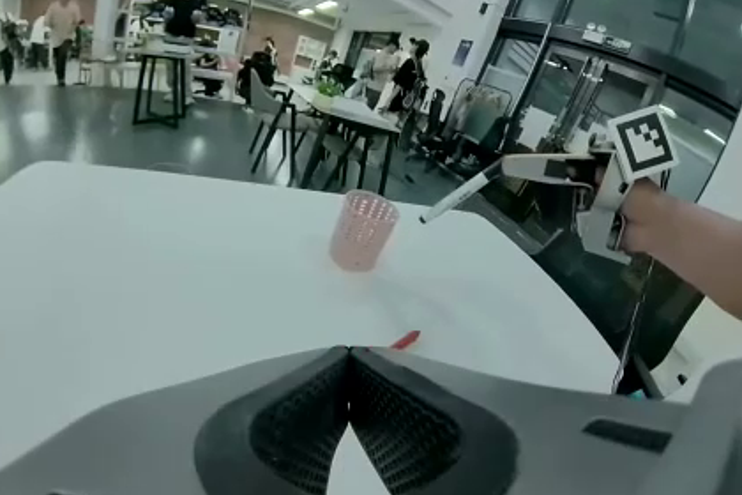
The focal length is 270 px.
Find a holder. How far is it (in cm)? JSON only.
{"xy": [363, 228], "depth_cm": 38.0}
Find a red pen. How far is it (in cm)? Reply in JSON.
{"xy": [405, 340], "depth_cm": 31.5}
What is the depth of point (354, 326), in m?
0.324
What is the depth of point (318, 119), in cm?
244.9
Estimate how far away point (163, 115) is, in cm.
245.4
